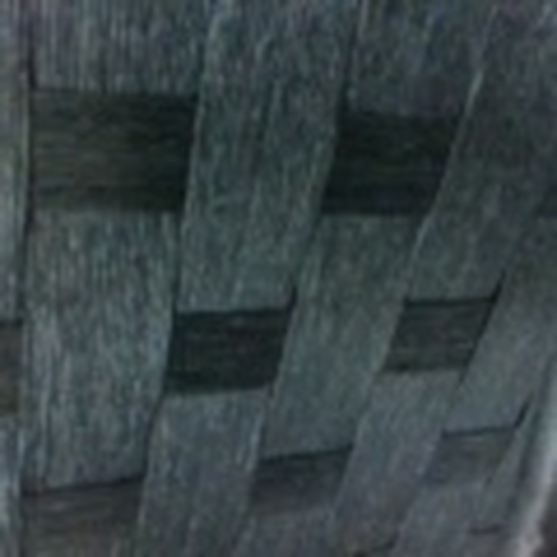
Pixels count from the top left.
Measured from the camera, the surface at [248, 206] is 184 millimetres away.
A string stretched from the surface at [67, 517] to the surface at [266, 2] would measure 161 millimetres.
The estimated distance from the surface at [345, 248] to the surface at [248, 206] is 34 millimetres.
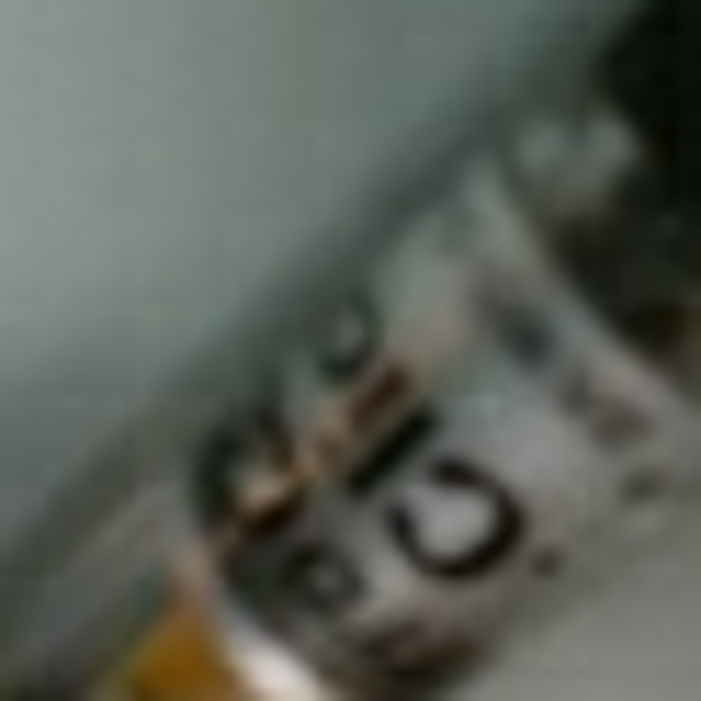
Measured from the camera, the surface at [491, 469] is 49 millimetres away.
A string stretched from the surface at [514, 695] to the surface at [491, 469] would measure 20 millimetres.
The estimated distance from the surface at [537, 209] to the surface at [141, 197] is 16 millimetres.
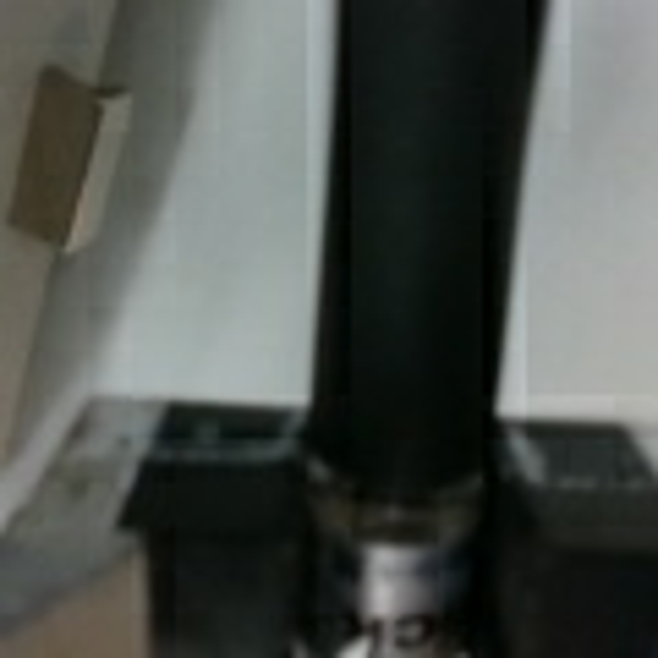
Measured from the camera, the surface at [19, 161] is 172 millimetres away.
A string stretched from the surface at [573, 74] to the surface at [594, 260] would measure 46 millimetres.
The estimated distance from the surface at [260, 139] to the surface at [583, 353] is 101 millimetres.
